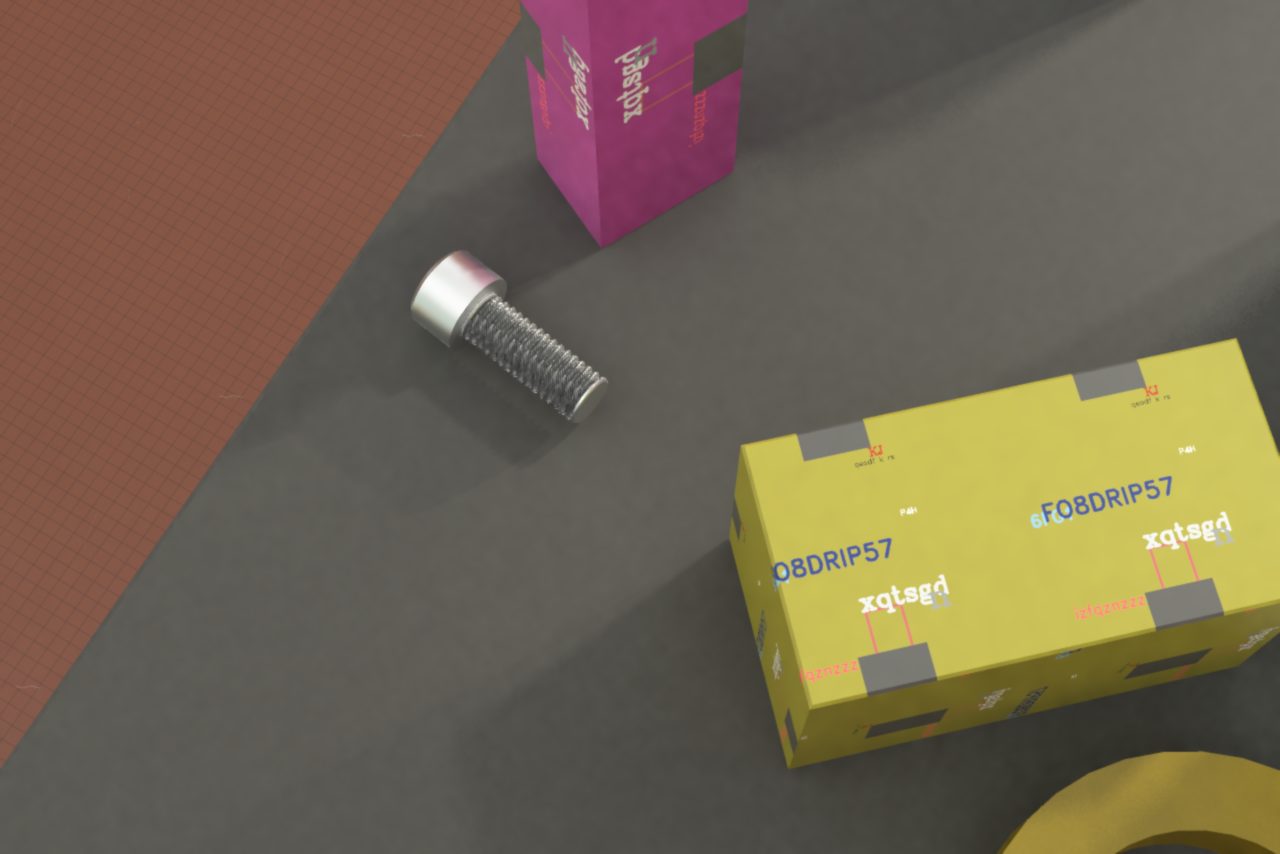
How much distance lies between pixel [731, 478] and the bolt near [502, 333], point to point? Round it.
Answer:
8 centimetres
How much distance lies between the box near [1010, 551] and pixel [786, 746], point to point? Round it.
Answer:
9 centimetres
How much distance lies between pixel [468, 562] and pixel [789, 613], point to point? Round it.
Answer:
12 centimetres
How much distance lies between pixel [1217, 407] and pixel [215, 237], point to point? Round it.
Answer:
96 centimetres
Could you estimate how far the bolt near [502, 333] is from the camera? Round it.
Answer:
53 centimetres
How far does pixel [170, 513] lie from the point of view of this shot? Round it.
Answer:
124 centimetres
